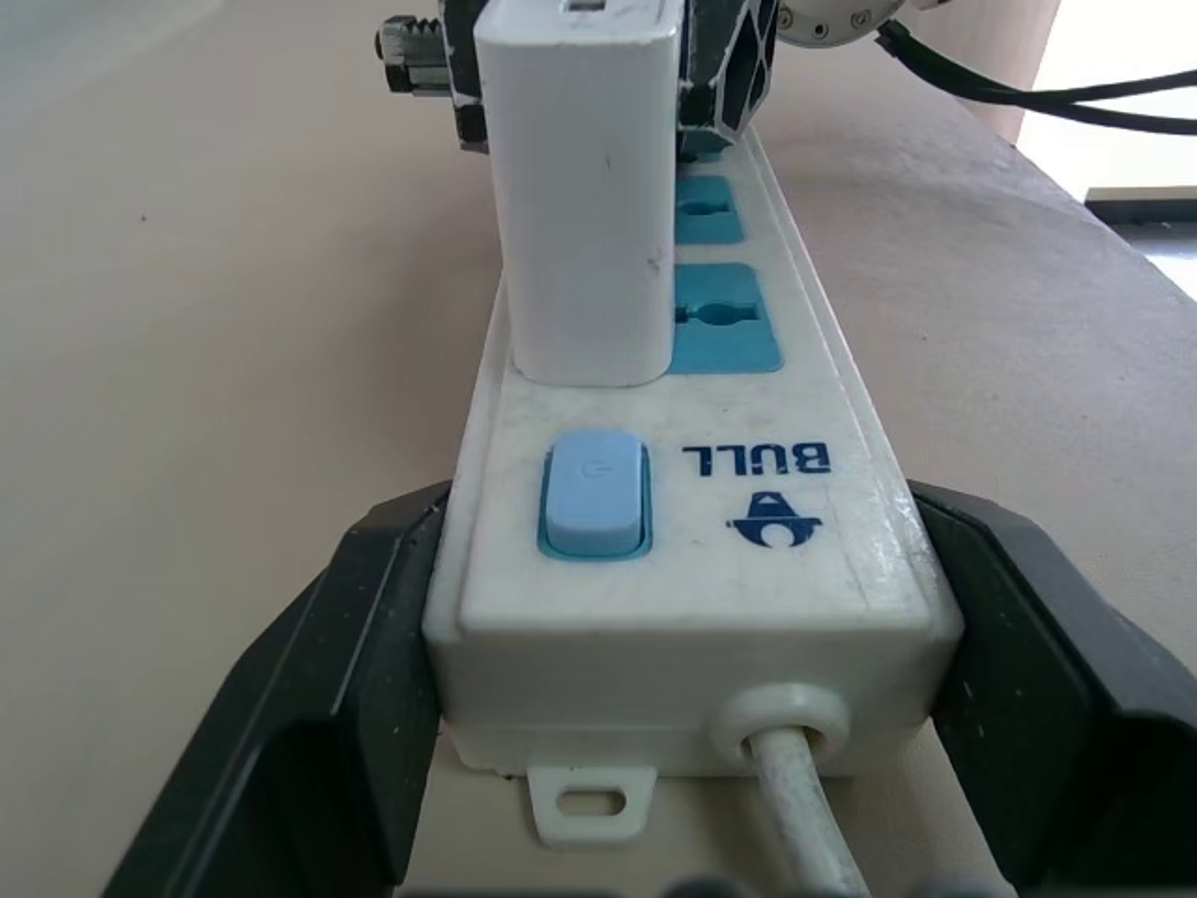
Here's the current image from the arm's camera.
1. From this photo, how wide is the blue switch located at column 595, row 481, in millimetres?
11 millimetres
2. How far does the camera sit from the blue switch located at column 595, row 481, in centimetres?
8.6 centimetres
